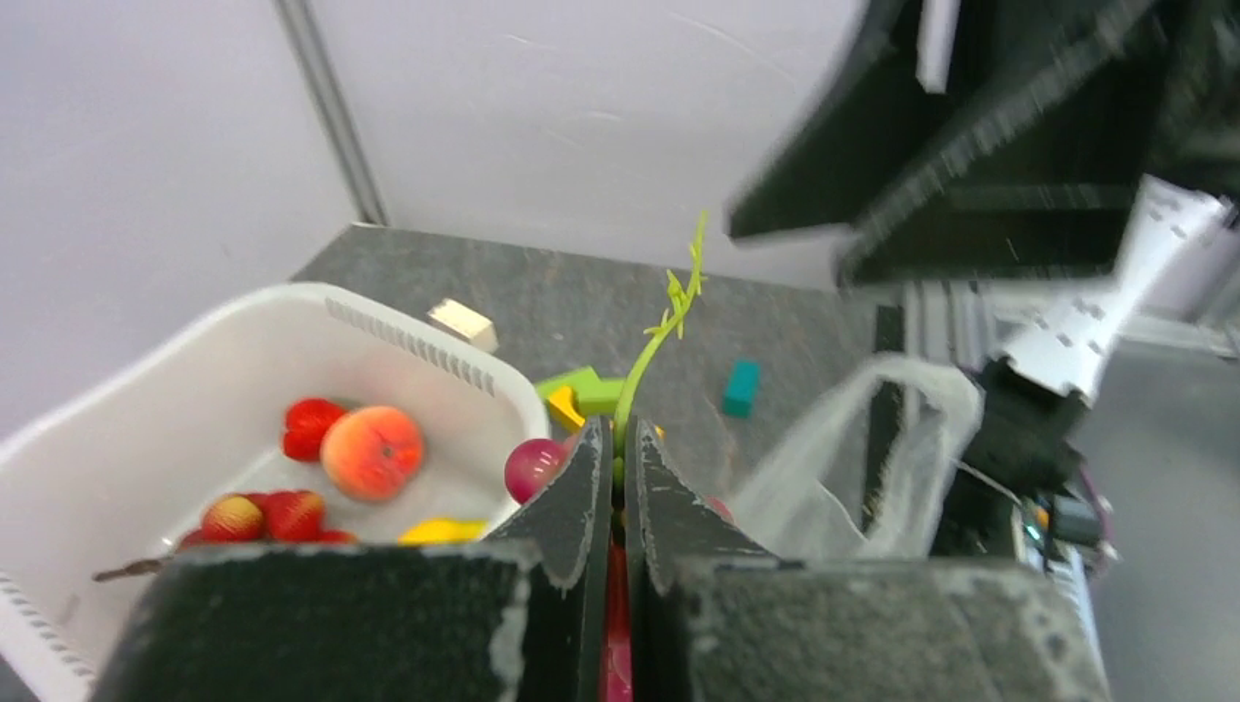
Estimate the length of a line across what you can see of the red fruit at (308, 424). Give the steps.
Real span ≈ 5.7 cm
Endpoints: (289, 457), (323, 399)
Span in pixels = √((323 - 289)² + (457 - 399)²) = 67 px
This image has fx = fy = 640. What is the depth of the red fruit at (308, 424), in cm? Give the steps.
Depth = focal length × real span / span in pixels = 640 × 5.7 / 67 = 54.4 cm
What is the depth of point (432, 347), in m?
0.476
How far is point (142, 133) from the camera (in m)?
0.603
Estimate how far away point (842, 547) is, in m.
0.343
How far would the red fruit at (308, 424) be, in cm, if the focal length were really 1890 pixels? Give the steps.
Depth = focal length × real span / span in pixels = 1890 × 5.7 / 67 = 160.8 cm
